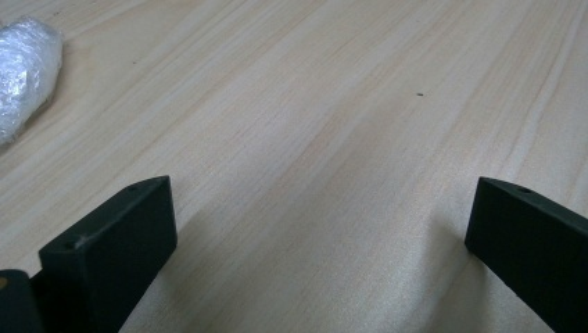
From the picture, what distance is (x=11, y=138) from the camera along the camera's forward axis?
0.110 meters

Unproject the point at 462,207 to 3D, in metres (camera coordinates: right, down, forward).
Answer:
(0.058, 0.014, 0.103)

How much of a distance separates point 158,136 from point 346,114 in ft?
0.241

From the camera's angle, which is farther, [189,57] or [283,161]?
[189,57]

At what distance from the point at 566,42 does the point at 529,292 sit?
134mm

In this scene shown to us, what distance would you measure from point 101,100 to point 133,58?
0.025 meters

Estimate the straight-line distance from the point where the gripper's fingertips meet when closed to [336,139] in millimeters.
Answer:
19

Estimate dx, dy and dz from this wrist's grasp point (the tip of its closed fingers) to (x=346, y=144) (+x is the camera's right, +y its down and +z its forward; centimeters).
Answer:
(1.0, -1.6, 0.1)

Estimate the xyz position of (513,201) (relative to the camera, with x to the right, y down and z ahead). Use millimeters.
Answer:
(52, 8, 70)

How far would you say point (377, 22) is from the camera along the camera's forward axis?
145 mm

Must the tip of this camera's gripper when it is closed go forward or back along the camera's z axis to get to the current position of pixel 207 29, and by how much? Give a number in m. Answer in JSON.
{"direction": "forward", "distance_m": 0.029}

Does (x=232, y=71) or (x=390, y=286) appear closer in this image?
(x=390, y=286)

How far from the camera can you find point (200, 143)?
0.114m

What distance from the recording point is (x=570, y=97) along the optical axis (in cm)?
12.5

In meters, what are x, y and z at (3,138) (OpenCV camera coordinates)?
(-0.105, -0.010, 0.108)

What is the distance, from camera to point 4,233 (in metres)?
0.099

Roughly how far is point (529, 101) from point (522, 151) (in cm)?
2.6

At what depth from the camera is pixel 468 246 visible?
0.097 meters

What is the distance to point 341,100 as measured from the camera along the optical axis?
124 millimetres

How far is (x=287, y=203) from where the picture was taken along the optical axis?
0.340ft

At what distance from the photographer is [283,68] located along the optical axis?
0.131 m

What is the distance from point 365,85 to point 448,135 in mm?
39

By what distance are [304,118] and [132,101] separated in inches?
2.79

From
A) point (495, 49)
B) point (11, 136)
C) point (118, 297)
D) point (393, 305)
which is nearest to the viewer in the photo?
point (118, 297)

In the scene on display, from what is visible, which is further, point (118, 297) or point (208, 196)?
point (208, 196)

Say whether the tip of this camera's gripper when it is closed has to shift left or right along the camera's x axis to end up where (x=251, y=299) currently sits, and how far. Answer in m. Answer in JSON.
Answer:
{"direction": "left", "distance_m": 0.022}

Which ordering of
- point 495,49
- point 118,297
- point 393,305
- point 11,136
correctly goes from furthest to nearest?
1. point 495,49
2. point 11,136
3. point 393,305
4. point 118,297
